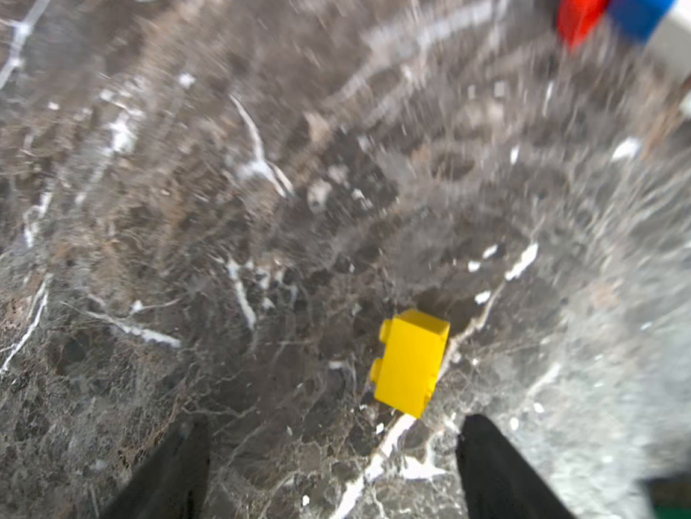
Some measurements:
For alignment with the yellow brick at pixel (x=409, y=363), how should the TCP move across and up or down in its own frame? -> 3.3 centimeters right, 3.7 centimeters down
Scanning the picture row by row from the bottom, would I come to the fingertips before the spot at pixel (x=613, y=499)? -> no
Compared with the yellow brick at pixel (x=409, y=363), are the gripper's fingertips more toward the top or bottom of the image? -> bottom
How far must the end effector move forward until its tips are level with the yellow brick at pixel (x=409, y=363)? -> 5.4 centimeters
